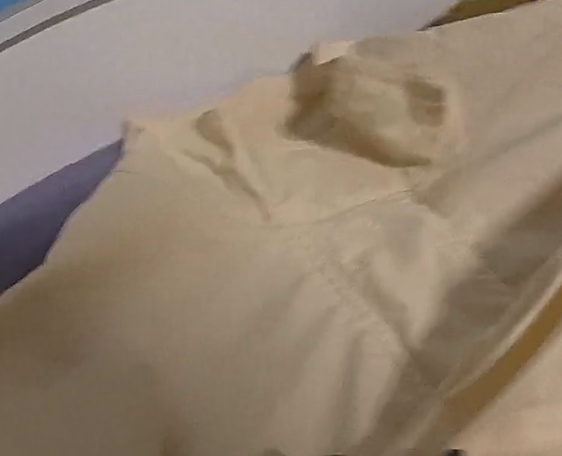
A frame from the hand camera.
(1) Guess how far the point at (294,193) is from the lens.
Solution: 0.226 m
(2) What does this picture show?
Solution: It shows a close, slightly blurry view of a wrinkled cream-coloured garment lying spread out beside a pale surface.
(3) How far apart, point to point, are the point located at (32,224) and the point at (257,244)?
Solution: 0.158 m
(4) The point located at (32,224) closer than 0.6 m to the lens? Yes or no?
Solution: yes
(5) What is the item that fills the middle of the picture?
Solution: A cream garment
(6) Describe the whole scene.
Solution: A cream or beige piece of clothing with visible seams and creases is spread across most of the view, with a bunched-up part near the top. Behind it is a pale, whitish surface at the upper left, and a purple area shows at the left edge. The image is somewhat blurry.
